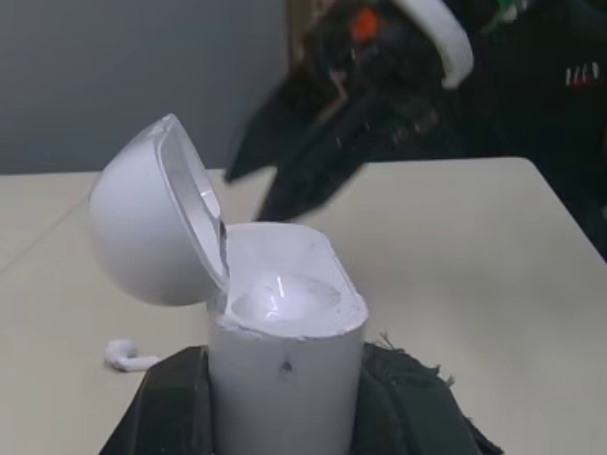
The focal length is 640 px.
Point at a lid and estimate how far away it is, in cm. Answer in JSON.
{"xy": [156, 227], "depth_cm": 8.1}
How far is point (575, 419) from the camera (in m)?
0.262
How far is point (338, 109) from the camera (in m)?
0.258
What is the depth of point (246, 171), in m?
0.322
